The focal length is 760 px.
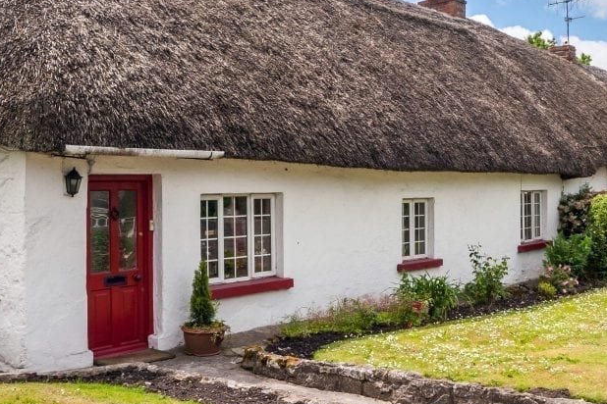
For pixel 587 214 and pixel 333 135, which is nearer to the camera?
pixel 333 135

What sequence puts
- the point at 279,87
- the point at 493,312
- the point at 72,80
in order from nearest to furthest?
the point at 72,80
the point at 279,87
the point at 493,312

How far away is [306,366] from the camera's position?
8099mm

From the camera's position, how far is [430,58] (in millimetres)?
14747

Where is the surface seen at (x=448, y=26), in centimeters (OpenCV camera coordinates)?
(333, -404, 1712)

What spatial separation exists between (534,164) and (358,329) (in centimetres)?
565

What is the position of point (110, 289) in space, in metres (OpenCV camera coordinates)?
(-2.24, 1.02, 9.22)

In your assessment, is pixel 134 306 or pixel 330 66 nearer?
pixel 134 306

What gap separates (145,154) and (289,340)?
10.2ft

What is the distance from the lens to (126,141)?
8211 mm

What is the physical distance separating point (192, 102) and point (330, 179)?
2.89 metres

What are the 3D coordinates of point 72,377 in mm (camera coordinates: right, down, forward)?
(-2356, 1793, 8193)

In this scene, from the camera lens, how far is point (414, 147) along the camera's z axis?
11.7m

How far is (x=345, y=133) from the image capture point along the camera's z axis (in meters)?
10.6

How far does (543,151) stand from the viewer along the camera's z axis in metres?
14.6

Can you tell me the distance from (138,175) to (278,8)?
14.8 ft

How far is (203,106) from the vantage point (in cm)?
912

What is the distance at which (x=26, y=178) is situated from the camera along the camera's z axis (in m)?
8.18

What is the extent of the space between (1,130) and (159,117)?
161cm

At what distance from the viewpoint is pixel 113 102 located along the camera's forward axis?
8261 mm

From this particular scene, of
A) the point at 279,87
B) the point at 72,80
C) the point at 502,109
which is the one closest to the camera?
the point at 72,80

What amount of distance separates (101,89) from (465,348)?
5.12 meters

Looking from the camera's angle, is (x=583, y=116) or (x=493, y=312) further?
(x=583, y=116)
